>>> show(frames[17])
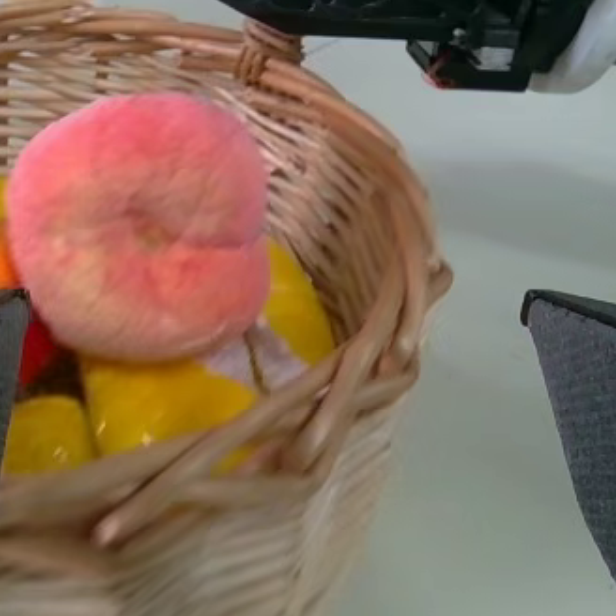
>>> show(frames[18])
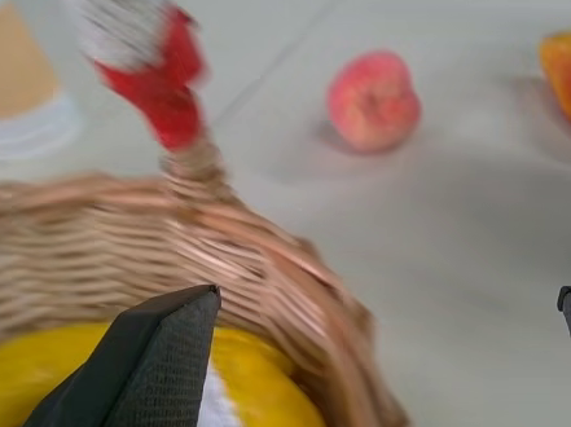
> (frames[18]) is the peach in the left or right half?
Right.
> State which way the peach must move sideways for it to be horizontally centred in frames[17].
Right.
